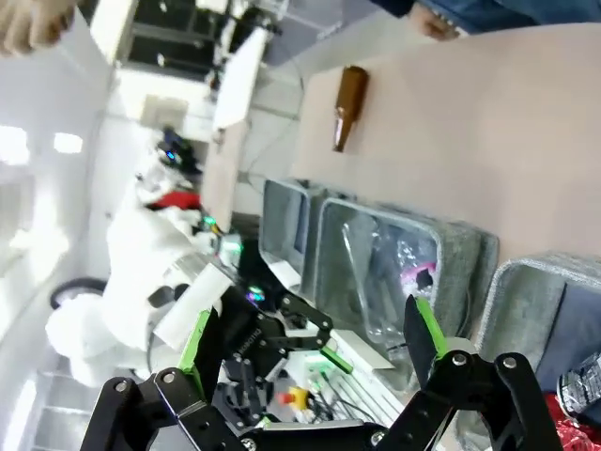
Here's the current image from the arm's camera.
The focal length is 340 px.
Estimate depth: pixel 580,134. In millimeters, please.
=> 277 millimeters
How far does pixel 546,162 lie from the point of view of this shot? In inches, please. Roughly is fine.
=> 13 inches
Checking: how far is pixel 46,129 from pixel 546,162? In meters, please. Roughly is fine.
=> 3.93 meters
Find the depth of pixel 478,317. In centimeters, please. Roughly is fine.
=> 38 centimeters
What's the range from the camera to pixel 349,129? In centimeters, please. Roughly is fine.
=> 69 centimeters
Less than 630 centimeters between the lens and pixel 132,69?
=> yes
